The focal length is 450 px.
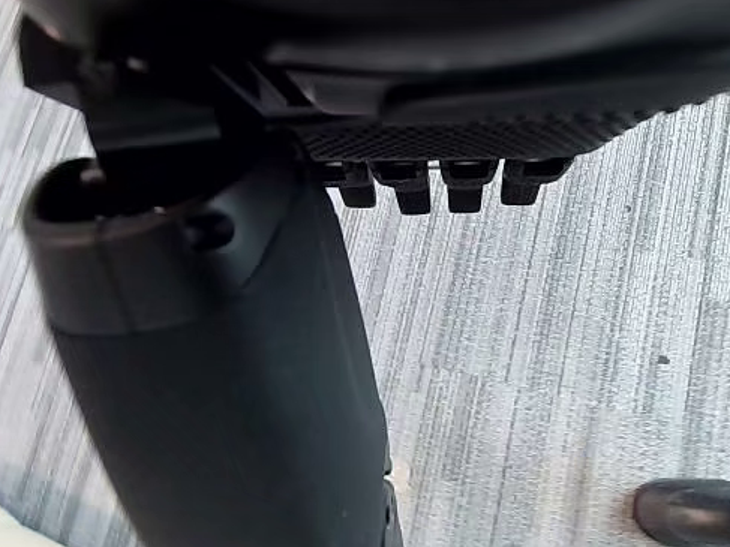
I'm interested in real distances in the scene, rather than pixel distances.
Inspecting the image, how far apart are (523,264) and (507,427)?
20.7cm

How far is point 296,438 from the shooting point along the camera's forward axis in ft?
0.202

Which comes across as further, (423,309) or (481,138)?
(423,309)

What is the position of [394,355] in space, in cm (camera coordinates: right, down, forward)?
(4.1, 11.1, 60.5)

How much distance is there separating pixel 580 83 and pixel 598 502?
0.569 meters

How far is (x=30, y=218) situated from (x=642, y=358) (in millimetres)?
585

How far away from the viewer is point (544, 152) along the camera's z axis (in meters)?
0.075

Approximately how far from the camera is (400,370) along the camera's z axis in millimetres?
597

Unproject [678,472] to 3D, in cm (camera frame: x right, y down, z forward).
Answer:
(34.6, 22.2, 46.4)

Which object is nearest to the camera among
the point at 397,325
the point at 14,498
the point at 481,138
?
the point at 481,138

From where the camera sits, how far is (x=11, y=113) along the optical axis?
3.513ft

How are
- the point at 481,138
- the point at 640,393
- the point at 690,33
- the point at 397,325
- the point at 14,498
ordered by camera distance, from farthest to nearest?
1. the point at 14,498
2. the point at 397,325
3. the point at 640,393
4. the point at 481,138
5. the point at 690,33

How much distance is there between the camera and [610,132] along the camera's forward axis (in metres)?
0.065

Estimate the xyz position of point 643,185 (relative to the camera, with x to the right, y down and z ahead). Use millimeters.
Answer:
(357, -113, 542)

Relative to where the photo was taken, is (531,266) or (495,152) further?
(531,266)

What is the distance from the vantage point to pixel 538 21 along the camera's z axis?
4.6 cm

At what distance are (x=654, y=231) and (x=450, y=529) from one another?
1.449 feet

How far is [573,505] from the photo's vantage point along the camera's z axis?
492 millimetres

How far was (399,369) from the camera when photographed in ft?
1.964

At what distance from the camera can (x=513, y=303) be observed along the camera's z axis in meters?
0.565

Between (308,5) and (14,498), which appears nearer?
(308,5)

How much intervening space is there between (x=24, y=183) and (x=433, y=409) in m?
0.947

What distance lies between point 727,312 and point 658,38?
58.4 cm
